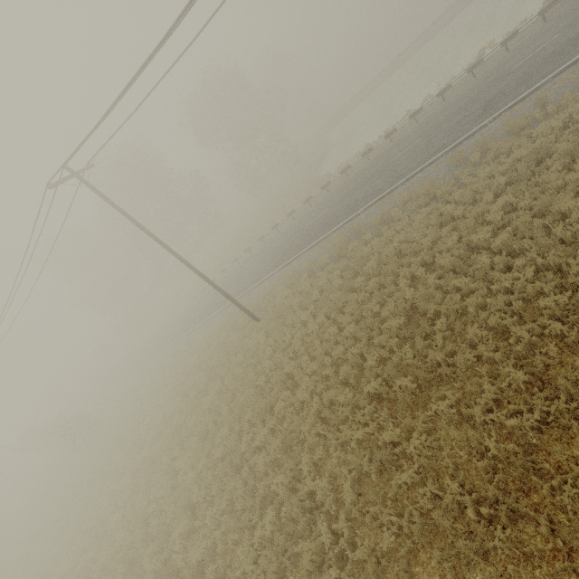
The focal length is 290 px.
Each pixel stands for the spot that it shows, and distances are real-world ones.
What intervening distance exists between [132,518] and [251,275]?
1670cm

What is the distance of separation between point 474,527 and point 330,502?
3.32m

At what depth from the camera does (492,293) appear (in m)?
8.51

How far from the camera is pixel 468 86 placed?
18.9 metres

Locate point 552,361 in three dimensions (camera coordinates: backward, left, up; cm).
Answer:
(-632, -574, -157)

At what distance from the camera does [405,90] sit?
32.4m

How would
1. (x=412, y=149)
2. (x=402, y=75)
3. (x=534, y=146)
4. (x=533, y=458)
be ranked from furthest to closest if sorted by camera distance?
1. (x=402, y=75)
2. (x=412, y=149)
3. (x=534, y=146)
4. (x=533, y=458)

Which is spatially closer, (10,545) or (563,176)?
(563,176)

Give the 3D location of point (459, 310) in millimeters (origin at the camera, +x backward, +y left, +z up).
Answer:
(-8508, -4985, -625)

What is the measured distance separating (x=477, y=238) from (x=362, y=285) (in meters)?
4.65

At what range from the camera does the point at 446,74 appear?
86.1 ft

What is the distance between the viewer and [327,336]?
12.3 m

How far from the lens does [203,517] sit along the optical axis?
10516 millimetres

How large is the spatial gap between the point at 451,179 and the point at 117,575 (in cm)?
2115

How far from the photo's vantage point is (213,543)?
9.53 m

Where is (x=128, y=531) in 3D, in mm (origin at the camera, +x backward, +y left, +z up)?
(-12617, 7038, -10547)

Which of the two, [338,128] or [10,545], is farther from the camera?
[338,128]

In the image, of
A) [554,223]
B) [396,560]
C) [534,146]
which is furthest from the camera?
[534,146]

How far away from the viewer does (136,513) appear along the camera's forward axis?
12.9 meters

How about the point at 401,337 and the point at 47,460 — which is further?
the point at 47,460
